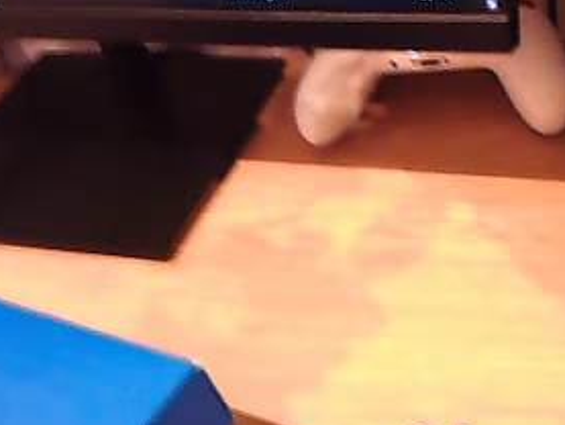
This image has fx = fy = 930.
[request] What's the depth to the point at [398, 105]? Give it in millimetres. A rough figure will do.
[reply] 561
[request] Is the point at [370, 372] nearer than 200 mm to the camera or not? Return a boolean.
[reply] false
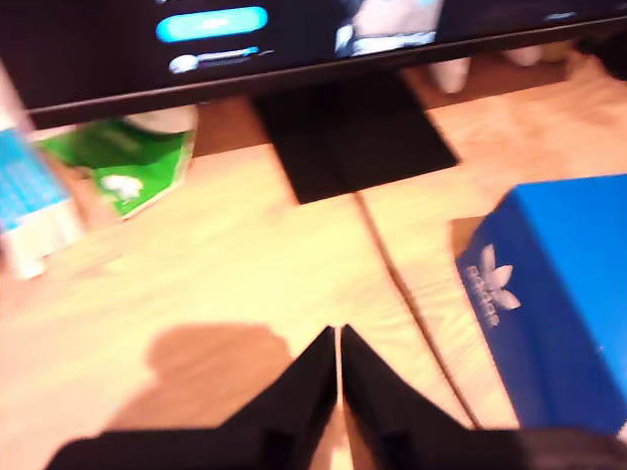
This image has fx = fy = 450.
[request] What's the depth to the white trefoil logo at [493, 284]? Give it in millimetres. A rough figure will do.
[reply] 347
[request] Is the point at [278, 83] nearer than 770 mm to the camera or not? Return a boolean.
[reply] true
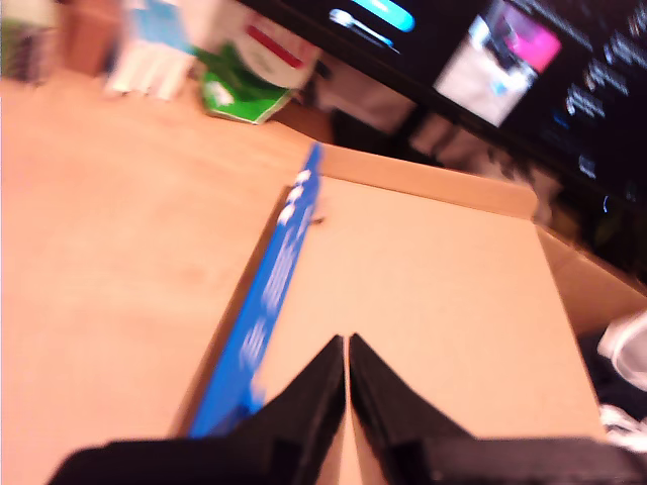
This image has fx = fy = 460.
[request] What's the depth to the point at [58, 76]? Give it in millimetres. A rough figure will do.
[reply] 379
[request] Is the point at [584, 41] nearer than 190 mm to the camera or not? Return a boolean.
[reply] false
